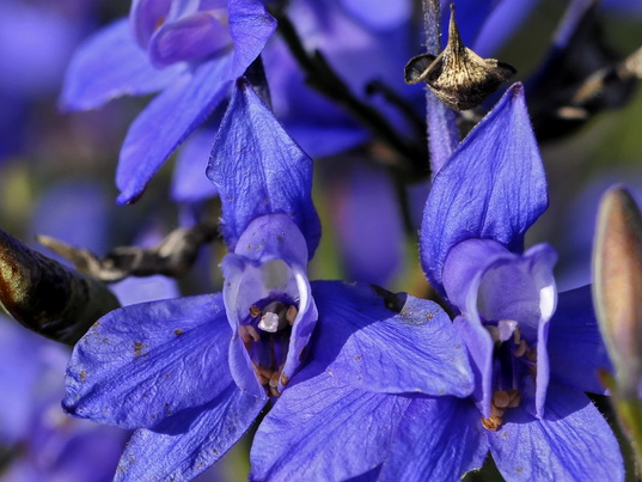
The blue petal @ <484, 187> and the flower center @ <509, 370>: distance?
About 1.2 cm.
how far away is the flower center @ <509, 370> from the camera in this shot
About 10.7 cm from the camera.
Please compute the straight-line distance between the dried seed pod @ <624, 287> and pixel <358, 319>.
About 2.0 cm.
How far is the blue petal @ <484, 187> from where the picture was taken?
About 10.5 cm.
